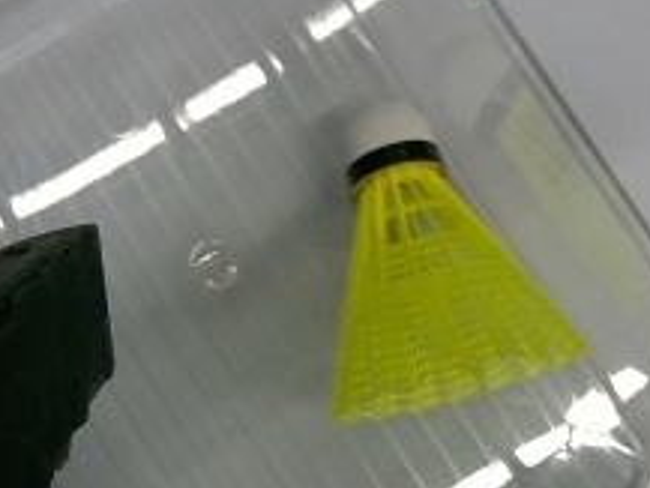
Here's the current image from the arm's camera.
Straight-line distance, the point at (313, 19) to the point at (384, 393)? [millimeters] Answer in a sentence. The actual distance between the point at (313, 19) and the point at (384, 393) is close to 112 mm.
How far away does the point at (160, 208) sit from the point where this was shot? [millimeters] Answer in a sentence. In this image, the depth of the point at (160, 208) is roughly 193 mm.
Say the depth of the point at (115, 423). [millimeters] Answer in a sentence. The distance between the lens and the point at (115, 423) is 191 mm.
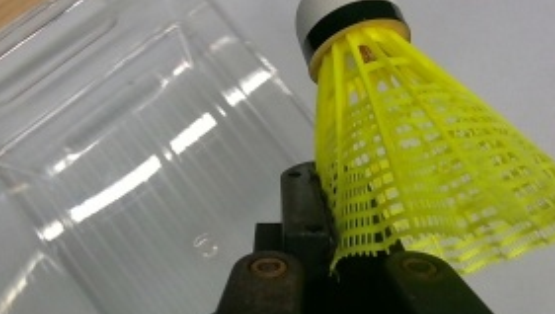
Straight-line distance, the point at (64, 255) to the point at (407, 10)? [millimeters] Answer in a sentence. The actual distance between the point at (64, 255) and the point at (407, 10) is close to 261 mm.
How far away does the point at (257, 28) sit from the point where this was shot? [millimeters] Answer in a sentence. In this image, the depth of the point at (257, 28) is roughly 278 mm.
Say the depth of the point at (99, 157). [millimeters] Answer in a sentence. The distance between the lens and the point at (99, 157) is 261 mm.
